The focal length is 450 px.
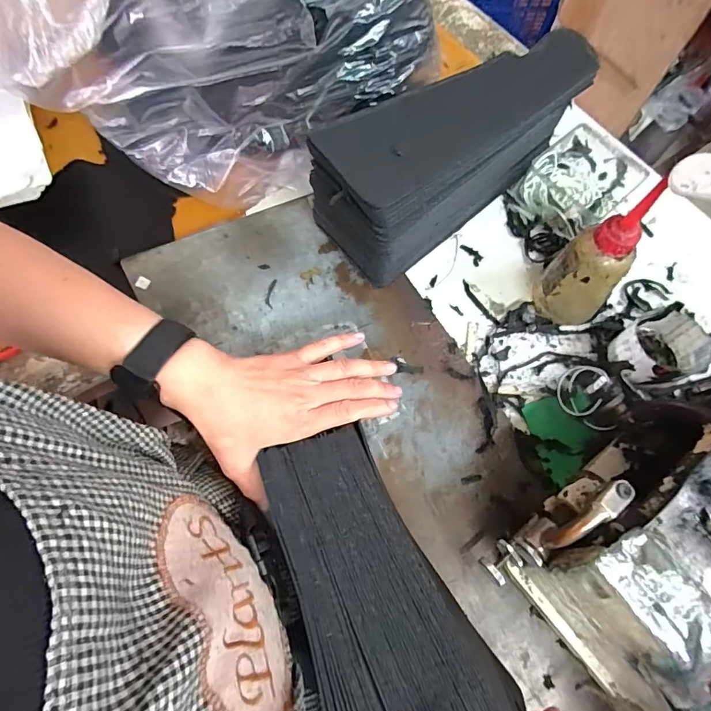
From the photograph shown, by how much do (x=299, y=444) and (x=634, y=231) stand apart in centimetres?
31.9

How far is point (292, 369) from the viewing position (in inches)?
13.88

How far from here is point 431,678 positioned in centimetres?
27.7

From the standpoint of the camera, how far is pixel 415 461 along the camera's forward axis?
16.26 inches

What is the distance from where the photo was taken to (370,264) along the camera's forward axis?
42.5 centimetres

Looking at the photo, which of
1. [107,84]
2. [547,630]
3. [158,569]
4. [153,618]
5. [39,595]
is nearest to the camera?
[39,595]

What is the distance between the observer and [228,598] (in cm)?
22.9

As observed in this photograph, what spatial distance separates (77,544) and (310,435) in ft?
0.62

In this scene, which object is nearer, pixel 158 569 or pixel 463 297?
pixel 158 569

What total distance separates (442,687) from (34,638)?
0.24 metres

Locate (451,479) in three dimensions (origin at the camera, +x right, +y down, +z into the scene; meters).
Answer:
(0.088, 0.114, 0.408)

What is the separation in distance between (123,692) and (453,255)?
45.1 cm

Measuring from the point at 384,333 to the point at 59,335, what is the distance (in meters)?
0.28

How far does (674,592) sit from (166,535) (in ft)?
0.96

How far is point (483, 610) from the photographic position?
370 millimetres

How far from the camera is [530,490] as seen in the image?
408 mm

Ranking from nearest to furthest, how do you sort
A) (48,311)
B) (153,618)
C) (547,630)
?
(153,618), (48,311), (547,630)

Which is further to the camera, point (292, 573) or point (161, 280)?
point (161, 280)

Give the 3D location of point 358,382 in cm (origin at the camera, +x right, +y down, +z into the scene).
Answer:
(0.3, 2.2, 35.7)

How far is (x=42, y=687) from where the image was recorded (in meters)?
0.13

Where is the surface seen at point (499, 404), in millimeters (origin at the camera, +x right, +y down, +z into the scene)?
(140, 47, 434)

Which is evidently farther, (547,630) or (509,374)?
(509,374)

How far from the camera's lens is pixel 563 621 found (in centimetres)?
35.6
